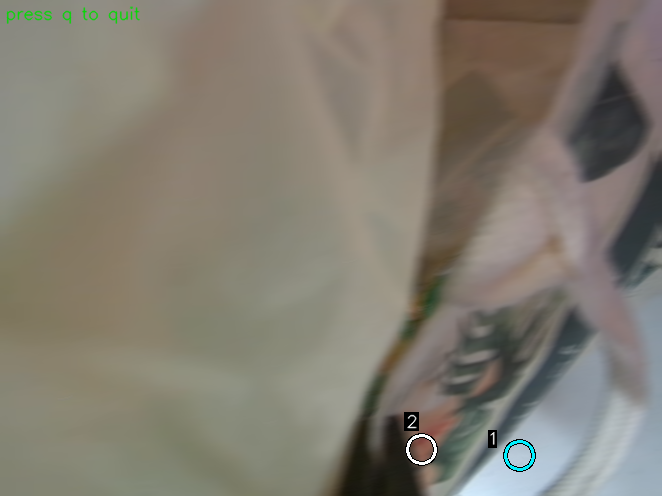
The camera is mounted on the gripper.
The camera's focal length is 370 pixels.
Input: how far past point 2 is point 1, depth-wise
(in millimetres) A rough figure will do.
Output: 141
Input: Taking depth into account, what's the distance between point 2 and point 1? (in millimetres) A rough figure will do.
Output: 195
